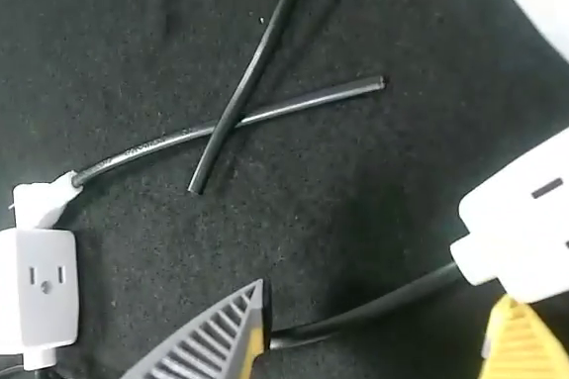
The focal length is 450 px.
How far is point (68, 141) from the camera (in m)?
0.20
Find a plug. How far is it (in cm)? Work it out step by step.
Position in the image: (29, 262)
Endpoints: (28, 230), (35, 368)
Size in the image = √((35 - 28)² + (368 - 230)²) = 138 px
Actual size ≈ 5.6 cm
Distance = focal length · actual size / size in the image = 450 · 5.6 / 138 = 18.3 cm
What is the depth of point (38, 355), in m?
0.18
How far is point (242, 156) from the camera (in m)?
0.15
